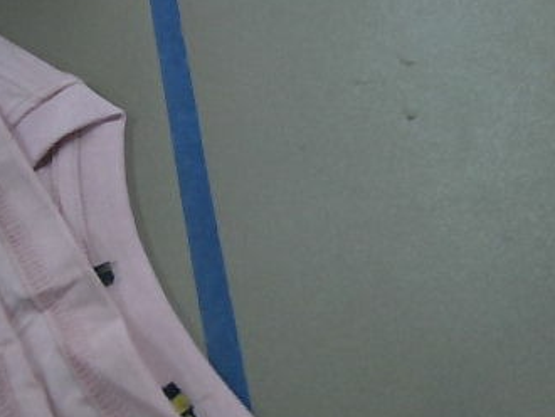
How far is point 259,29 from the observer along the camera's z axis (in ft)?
0.906

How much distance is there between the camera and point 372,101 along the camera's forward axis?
260 millimetres

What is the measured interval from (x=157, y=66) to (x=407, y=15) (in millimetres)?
89

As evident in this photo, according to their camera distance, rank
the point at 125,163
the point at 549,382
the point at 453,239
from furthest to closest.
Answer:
the point at 125,163 → the point at 453,239 → the point at 549,382

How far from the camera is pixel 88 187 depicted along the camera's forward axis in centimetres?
25.6

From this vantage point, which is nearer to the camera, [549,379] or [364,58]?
[549,379]

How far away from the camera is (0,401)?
0.228 meters

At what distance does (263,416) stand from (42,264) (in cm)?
8.5

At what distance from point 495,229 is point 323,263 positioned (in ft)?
0.174

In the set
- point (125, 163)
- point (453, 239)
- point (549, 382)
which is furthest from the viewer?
point (125, 163)

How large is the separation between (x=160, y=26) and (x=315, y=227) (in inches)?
3.84

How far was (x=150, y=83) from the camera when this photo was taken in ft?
0.889

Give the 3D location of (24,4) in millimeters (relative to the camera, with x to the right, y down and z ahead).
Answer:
(-95, -77, 291)

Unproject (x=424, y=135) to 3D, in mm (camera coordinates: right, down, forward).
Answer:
(48, -24, 253)

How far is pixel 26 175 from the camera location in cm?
25.8

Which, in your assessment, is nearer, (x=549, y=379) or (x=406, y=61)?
(x=549, y=379)

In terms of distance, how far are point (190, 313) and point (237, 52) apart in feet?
0.312

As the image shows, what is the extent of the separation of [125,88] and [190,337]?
94 mm

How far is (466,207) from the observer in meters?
0.242

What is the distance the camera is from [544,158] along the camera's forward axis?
0.807ft

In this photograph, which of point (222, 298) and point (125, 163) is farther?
point (125, 163)

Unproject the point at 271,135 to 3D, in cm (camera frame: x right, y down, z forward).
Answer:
(-0.2, -2.4, 25.8)

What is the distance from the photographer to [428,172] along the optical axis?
0.248 metres
